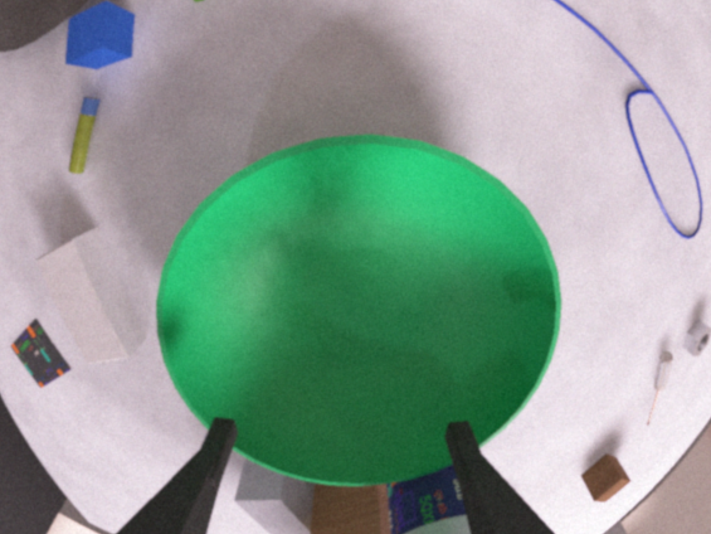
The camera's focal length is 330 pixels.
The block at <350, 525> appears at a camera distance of 0.186 metres.
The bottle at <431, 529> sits 0.123 metres from the camera.
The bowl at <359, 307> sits 0.171 metres from the camera.
